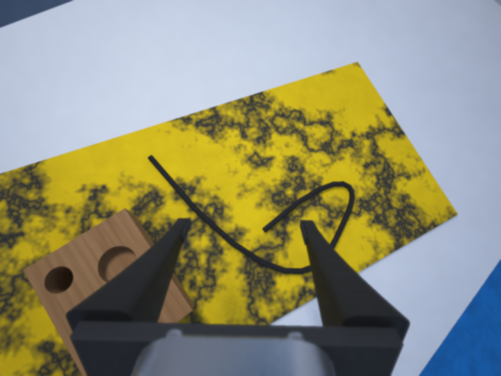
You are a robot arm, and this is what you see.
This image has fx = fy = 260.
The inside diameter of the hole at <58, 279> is 18 mm.
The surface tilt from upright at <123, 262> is 90°.
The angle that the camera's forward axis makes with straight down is 19°.
